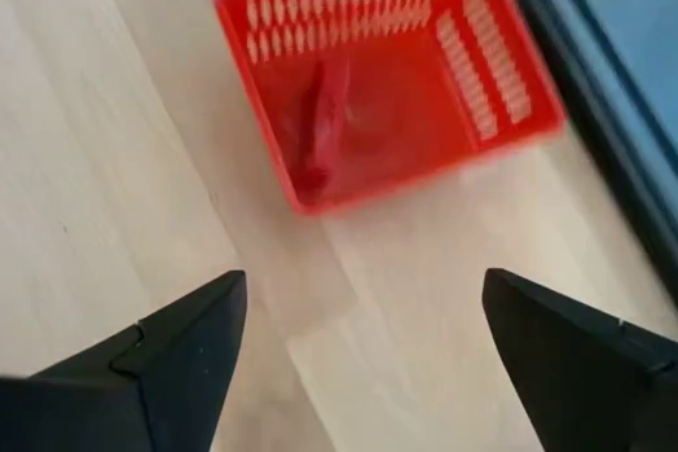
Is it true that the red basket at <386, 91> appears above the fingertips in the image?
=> yes
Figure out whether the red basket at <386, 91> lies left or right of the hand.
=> right
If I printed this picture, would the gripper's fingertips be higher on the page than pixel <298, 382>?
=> yes
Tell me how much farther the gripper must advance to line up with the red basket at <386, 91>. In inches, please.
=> approx. 6.8 inches
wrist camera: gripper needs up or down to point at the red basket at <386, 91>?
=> up
